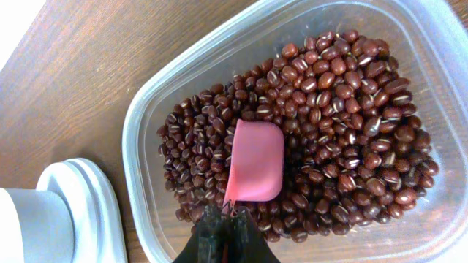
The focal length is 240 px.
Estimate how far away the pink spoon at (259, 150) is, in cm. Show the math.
Physical span ~ 3.8 cm
Edge pixels: (251, 200), (264, 122)
Span in pixels = sqrt((264 - 251)**2 + (200 - 122)**2) = 79 px
Distance from the camera = focal length * physical span / span in pixels = 240 * 3.8 / 79 = 11.5 cm
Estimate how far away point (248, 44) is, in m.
0.11
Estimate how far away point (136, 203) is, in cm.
13.9
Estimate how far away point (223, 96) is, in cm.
13.8
